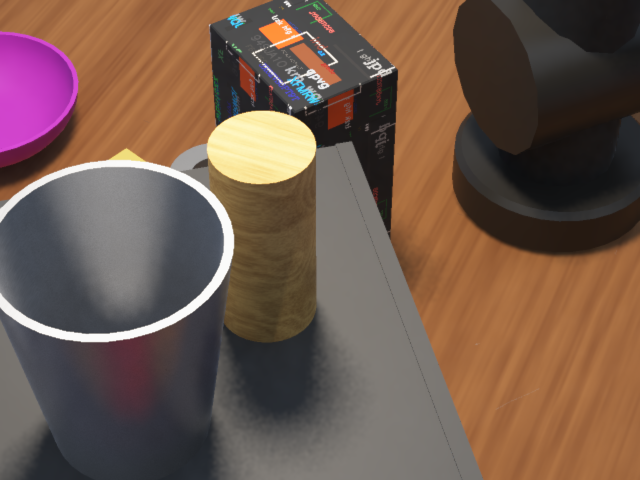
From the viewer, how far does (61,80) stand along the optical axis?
3.377ft

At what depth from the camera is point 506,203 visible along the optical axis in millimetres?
928

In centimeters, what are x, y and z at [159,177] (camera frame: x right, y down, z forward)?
(-5.5, -2.2, 52.3)

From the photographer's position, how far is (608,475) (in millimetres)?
827

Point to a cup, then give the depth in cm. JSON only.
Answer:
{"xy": [116, 280], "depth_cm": 55.4}

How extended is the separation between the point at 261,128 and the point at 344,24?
0.301m

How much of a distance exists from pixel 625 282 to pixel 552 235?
5.3cm

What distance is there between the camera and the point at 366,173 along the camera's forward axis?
85.2cm

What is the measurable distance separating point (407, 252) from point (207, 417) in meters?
0.415

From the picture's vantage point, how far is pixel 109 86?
1.058 meters

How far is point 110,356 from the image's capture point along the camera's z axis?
1.558 feet

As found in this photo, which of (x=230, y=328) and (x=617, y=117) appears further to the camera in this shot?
(x=617, y=117)

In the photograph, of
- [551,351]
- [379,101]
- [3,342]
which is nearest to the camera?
[3,342]

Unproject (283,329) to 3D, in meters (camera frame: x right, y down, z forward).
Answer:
(-0.014, 0.035, 0.586)

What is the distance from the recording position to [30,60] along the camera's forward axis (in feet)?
3.426

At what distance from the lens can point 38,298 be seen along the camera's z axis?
1.756 ft

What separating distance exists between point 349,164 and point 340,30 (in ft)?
0.630

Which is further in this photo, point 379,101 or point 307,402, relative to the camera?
point 379,101
